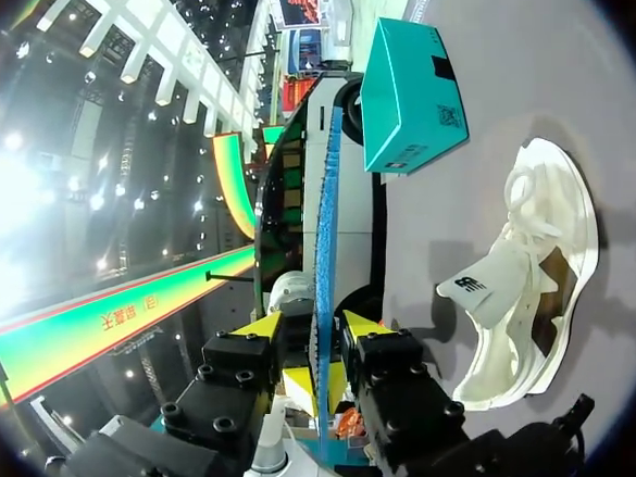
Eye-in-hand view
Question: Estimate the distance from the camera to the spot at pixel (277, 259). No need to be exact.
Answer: 2.8 m

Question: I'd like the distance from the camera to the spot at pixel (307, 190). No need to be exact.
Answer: 2.6 m

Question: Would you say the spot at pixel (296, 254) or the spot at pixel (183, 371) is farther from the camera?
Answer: the spot at pixel (183, 371)

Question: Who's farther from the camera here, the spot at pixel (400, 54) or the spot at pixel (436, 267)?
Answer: the spot at pixel (436, 267)

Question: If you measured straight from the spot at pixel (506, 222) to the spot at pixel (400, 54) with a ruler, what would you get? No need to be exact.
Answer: 0.3 m

